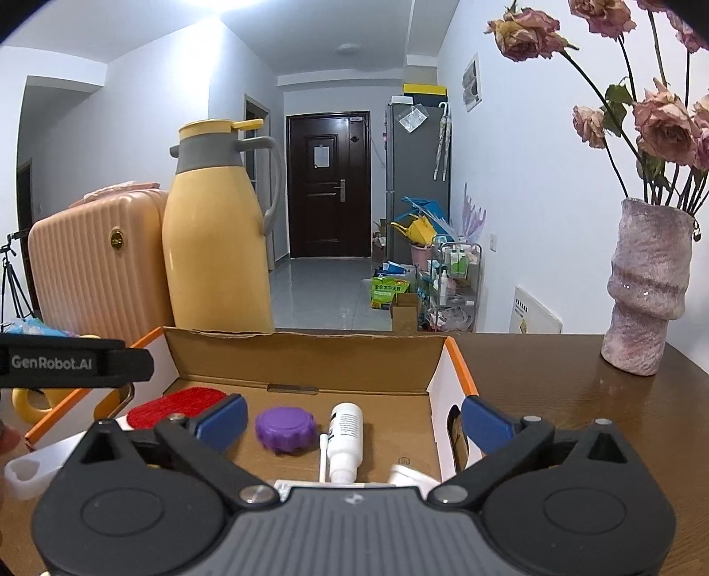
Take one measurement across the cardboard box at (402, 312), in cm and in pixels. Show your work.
Physical size ~ 18.5 cm
Edge pixels: (390, 312), (419, 312)
Size in pixels = 419 - 390 = 29 px
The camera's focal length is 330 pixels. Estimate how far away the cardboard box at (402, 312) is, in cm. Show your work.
Depth = focal length * physical size / size in pixels = 330 * 18.5 / 29 = 210.5 cm
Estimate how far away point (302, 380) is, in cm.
35.1
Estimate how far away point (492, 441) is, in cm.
10.3
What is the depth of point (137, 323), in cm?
38.4
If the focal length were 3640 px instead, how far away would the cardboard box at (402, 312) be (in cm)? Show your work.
Depth = focal length * physical size / size in pixels = 3640 * 18.5 / 29 = 2322.1 cm
